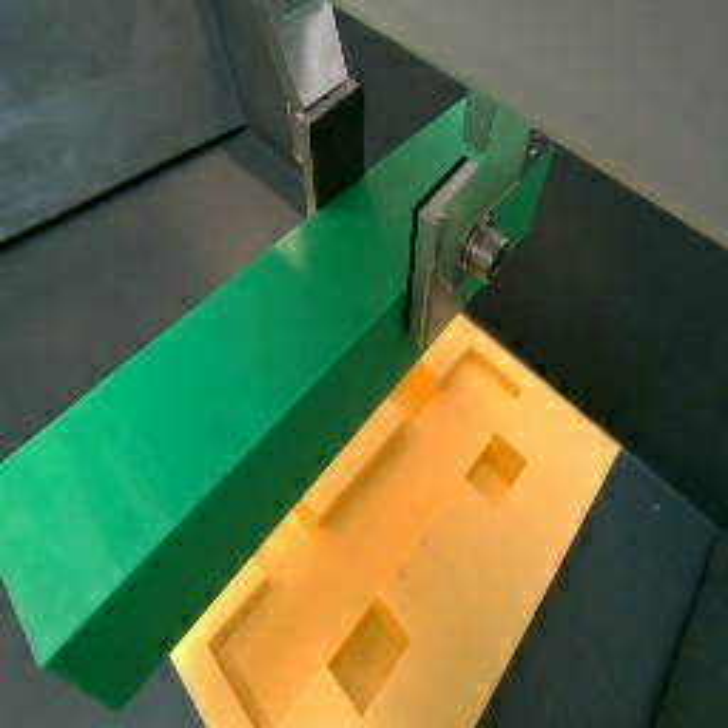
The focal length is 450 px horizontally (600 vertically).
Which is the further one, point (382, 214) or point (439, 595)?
point (439, 595)

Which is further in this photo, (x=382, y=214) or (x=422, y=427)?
(x=422, y=427)

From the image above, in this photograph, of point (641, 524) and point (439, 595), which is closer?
point (439, 595)

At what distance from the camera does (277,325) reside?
11.3 cm

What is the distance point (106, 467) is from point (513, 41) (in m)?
0.094

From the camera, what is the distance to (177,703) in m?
0.228

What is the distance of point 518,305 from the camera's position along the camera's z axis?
0.353 metres

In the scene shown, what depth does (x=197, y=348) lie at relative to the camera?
10.9 centimetres

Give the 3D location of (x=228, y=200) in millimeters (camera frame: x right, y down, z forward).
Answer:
(-131, -126, 457)

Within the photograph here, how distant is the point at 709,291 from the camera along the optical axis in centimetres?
26.4

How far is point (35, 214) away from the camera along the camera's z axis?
0.410 meters

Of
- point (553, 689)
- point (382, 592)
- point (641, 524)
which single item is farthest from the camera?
point (641, 524)

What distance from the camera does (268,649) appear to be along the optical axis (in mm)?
203

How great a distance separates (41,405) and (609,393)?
16.24 inches

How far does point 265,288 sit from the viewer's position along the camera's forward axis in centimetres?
12.0

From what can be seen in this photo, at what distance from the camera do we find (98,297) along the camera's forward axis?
0.376 m

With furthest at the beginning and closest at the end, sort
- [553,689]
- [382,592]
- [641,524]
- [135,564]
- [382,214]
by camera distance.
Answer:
[641,524] > [553,689] > [382,592] > [382,214] > [135,564]

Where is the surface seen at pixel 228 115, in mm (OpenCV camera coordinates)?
(-149, -219, 517)

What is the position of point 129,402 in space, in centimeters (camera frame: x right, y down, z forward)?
(-5.2, 0.7, 10.0)

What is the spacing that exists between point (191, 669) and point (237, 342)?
5.33 inches

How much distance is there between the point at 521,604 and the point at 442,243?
0.158m

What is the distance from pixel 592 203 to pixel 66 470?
0.316m

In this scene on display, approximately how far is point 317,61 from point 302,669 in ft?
0.602
